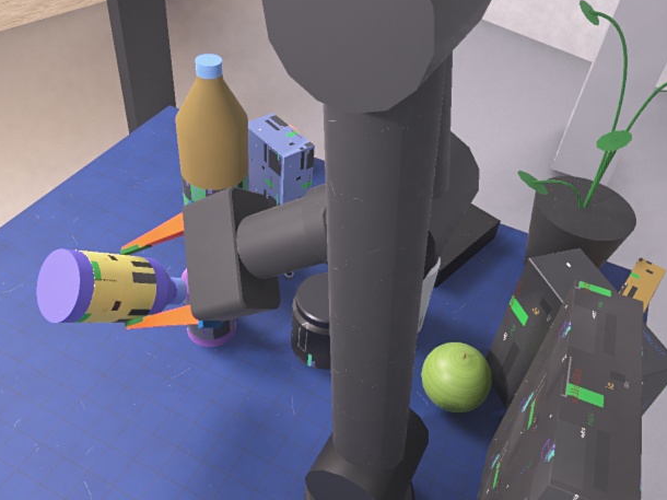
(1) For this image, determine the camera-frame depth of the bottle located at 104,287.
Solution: 561mm
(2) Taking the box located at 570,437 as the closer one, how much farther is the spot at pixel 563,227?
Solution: 407mm
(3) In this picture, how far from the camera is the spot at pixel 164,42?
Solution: 2121mm
